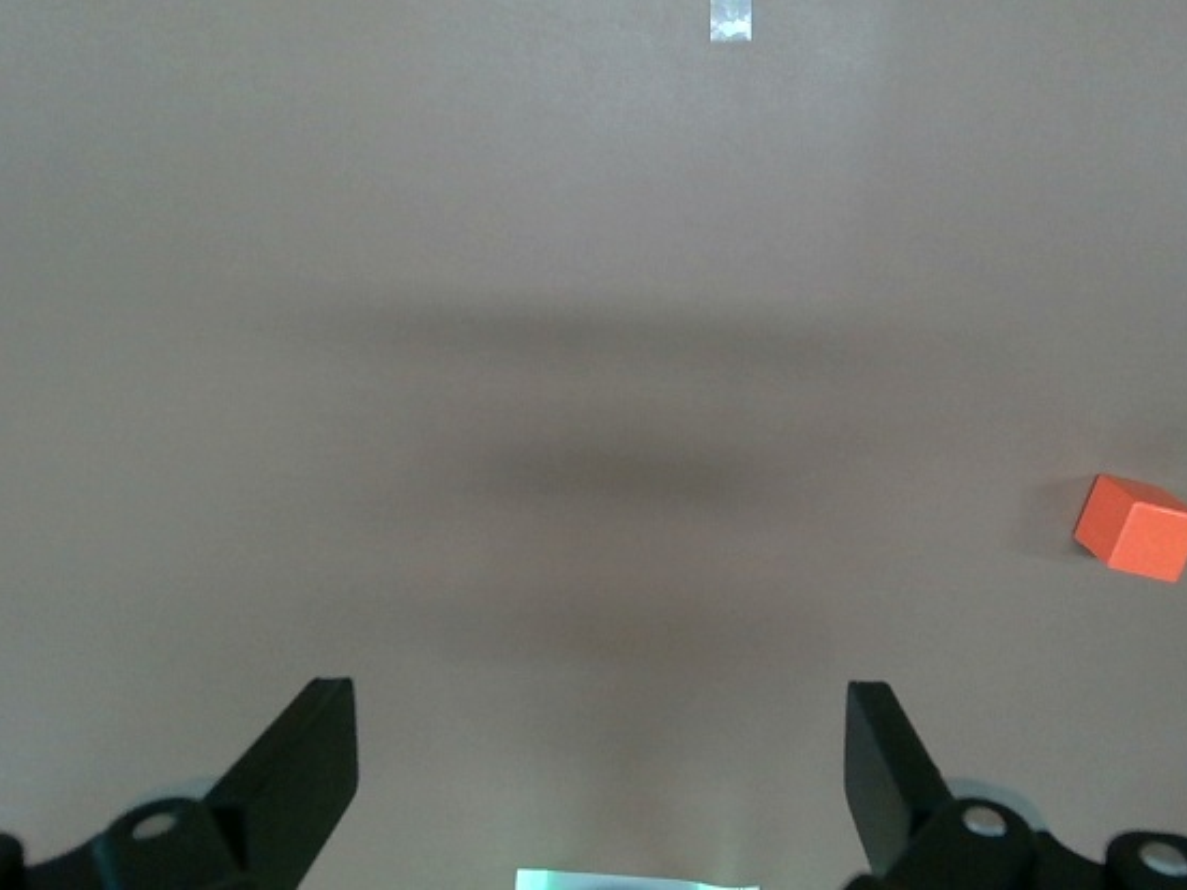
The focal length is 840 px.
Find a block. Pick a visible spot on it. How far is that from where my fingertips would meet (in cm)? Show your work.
Where the fingertips would meet: pixel (605, 699), depth ~ 16.4 cm
Block: pixel (1138, 530), depth ~ 53.0 cm
Forward = object depth - fingertip depth = 53.0 - 16.4 = 36.6 cm
Right of the fingertips ~ 31.9 cm
Down from the fingertips ~ 3.1 cm
Distance = sqrt(forward**2 + right**2 + down**2) = sqrt(36.6**2 + 31.9**2 + 3.1**2) = 48.6 cm
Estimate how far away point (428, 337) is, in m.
0.541
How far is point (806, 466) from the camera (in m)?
0.567
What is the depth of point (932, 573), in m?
0.590
